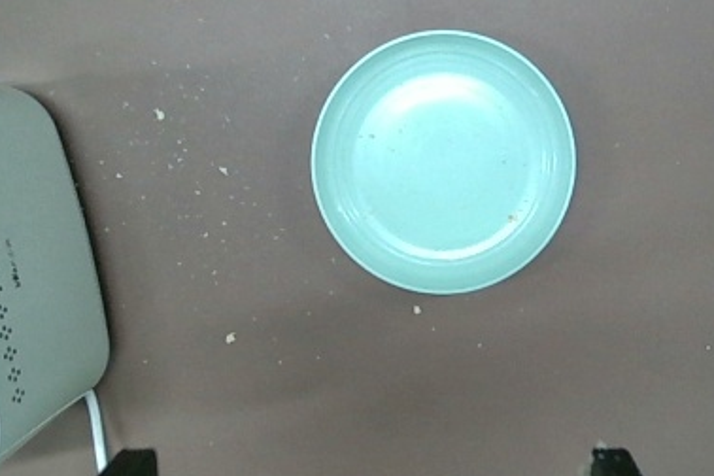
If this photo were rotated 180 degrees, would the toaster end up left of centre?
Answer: no
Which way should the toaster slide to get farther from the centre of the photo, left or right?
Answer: left
